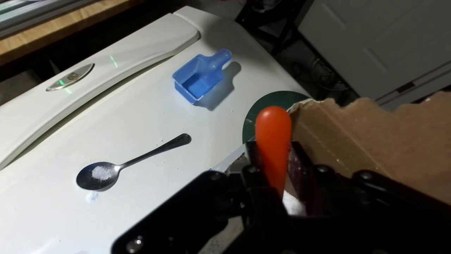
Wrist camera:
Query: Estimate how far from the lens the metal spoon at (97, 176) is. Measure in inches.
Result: 14.9 inches
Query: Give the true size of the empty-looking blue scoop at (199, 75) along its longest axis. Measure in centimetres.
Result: 12.0 centimetres
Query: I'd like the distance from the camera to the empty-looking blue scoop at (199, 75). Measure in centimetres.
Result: 49.0 centimetres
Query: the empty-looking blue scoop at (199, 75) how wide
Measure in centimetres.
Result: 6.2 centimetres
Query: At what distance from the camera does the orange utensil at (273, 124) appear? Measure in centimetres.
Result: 15.3 centimetres
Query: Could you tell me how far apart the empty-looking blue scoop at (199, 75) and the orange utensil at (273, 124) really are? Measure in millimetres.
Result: 360 millimetres
